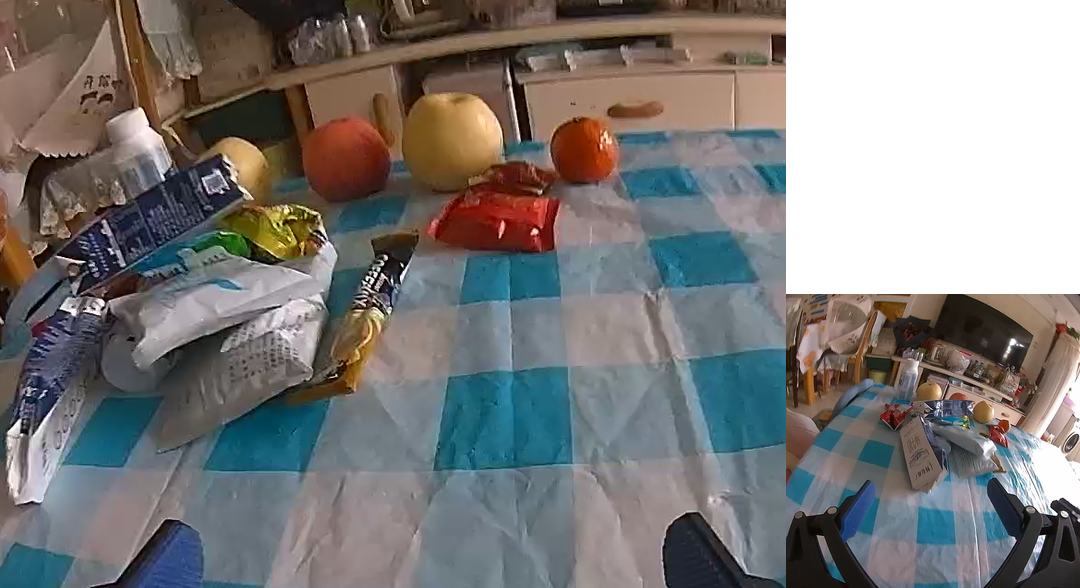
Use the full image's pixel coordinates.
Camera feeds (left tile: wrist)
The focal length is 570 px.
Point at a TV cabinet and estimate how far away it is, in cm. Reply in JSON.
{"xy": [618, 78], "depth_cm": 123.6}
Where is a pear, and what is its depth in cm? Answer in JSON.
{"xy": [452, 129], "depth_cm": 40.1}
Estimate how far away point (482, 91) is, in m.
1.28
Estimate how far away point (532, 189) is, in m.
0.38
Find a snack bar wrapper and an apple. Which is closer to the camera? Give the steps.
Snack bar wrapper: pixel (363, 307), depth ≈ 29.8 cm
Apple: pixel (346, 159), depth ≈ 44.3 cm
Compare the depths: 29.8 < 44.3
Answer: snack bar wrapper
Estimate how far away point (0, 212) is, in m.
1.11
